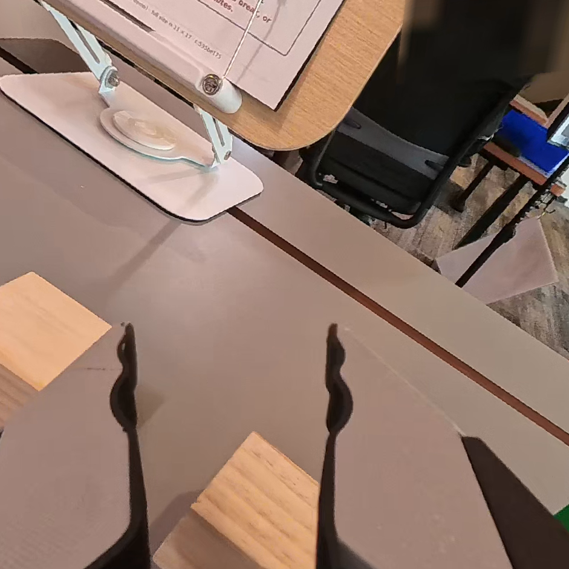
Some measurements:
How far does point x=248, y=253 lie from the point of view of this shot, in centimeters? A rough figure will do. 43 centimeters
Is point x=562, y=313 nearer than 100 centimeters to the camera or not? no
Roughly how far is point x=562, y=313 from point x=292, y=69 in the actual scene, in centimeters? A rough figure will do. 354 centimeters
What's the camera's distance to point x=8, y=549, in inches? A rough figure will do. 2 inches
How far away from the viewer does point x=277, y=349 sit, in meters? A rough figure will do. 0.34 meters
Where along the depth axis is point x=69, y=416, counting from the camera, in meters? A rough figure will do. 0.09 meters
